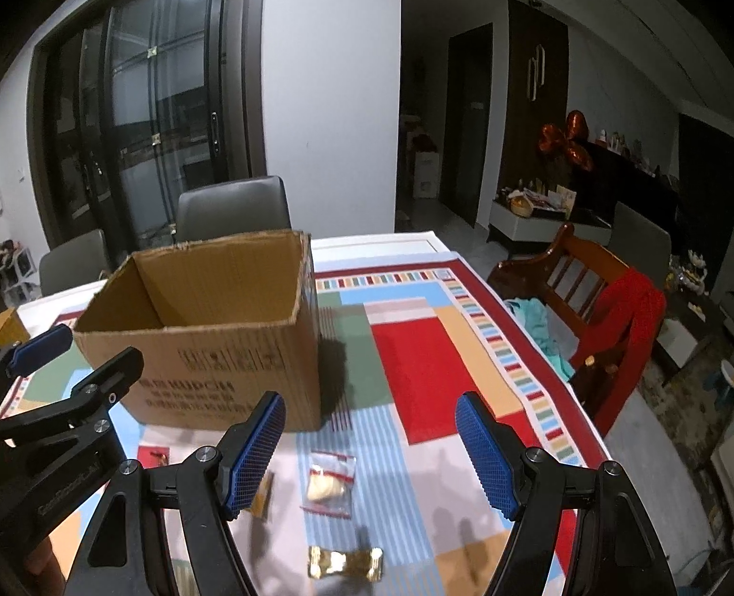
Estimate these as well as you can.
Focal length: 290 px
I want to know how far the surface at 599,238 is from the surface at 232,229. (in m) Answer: 2.95 m.
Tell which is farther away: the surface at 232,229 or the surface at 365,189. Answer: The surface at 365,189.
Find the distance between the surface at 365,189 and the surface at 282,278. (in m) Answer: 1.11 m.
